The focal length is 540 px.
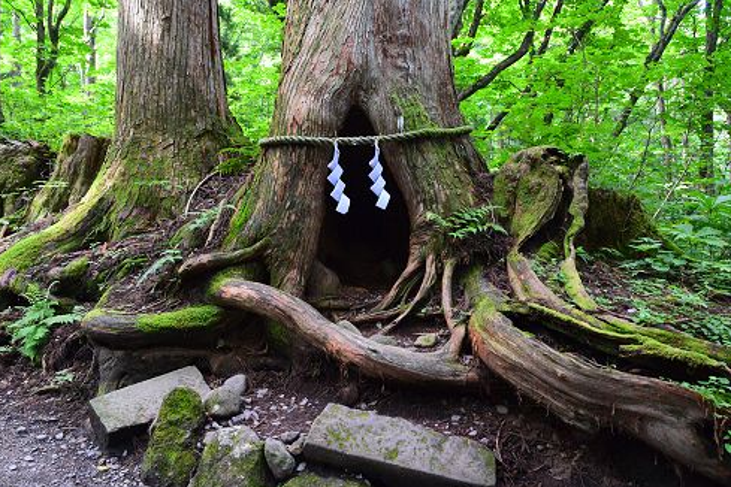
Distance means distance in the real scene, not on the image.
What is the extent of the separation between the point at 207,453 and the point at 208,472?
101 millimetres

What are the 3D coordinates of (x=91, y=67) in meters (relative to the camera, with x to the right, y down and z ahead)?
(-8.90, -5.72, 17.18)

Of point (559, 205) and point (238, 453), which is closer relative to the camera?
point (238, 453)

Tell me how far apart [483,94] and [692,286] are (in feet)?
18.7

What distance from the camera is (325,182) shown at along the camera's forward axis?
152 inches

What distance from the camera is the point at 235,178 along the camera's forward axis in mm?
4904

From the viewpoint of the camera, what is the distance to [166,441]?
279cm

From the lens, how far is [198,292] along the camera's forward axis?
12.1 feet

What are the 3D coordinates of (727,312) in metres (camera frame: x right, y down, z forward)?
(2.01, 0.38, 3.10)

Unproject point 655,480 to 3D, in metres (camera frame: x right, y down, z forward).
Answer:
(1.24, 1.01, 2.40)

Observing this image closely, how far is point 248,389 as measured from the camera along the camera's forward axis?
3.32 metres

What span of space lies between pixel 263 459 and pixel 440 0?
3.61 m

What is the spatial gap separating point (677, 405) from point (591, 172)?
14.7 feet

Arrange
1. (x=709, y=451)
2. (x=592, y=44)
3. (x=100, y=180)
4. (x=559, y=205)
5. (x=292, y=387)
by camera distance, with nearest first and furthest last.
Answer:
(x=709, y=451)
(x=292, y=387)
(x=559, y=205)
(x=100, y=180)
(x=592, y=44)

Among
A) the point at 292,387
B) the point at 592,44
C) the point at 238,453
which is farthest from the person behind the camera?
the point at 592,44

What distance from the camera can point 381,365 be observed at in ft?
9.49

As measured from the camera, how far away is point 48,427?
3337mm

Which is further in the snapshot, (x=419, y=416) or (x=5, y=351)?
(x=5, y=351)

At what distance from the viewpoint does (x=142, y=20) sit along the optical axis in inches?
197

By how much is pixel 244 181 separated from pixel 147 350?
154 cm

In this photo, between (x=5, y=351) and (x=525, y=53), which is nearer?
(x=5, y=351)

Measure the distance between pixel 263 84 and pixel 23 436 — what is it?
778 centimetres

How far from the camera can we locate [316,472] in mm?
2551
